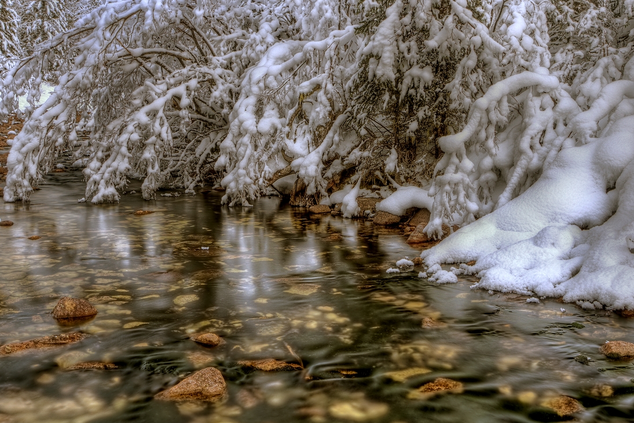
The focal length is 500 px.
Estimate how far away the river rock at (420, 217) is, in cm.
642.2
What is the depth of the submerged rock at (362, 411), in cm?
214.6
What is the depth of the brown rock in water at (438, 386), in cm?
233.2
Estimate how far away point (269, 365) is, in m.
2.539
